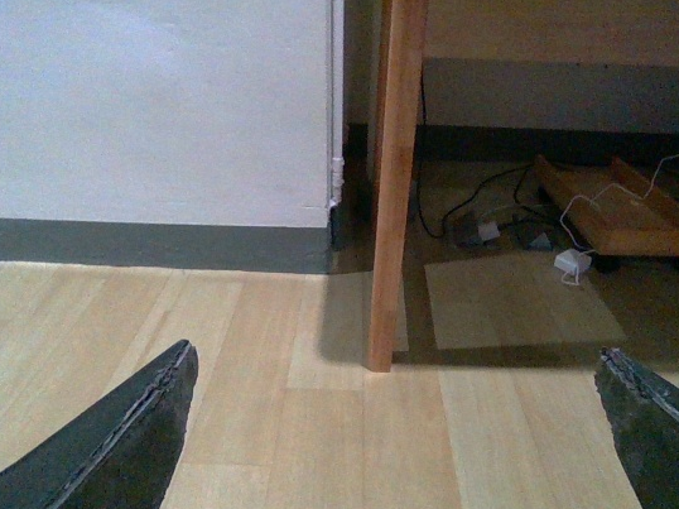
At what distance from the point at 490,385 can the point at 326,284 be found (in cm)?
37.6

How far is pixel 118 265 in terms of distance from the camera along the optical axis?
1014 millimetres

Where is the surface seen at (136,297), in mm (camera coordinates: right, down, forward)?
(-383, 81, 959)

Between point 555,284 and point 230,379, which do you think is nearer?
point 230,379

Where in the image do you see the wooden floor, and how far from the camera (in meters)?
(327, 452), 0.681 meters

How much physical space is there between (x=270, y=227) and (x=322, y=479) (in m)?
0.489

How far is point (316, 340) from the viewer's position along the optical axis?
34.57 inches

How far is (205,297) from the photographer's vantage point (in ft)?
3.170

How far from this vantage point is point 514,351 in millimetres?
865

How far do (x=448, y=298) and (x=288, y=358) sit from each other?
13.55 inches

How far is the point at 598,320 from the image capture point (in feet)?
3.099

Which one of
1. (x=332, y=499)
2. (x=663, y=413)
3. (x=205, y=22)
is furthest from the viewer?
(x=205, y=22)

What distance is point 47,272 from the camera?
1.011 metres

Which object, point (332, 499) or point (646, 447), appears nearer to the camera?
point (646, 447)

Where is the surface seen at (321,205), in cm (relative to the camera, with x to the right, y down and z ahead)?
(-3.4, -9.4, 96.3)

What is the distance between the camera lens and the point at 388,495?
62.5 centimetres

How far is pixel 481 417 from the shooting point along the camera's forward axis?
2.409 feet

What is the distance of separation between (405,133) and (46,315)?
0.722 m
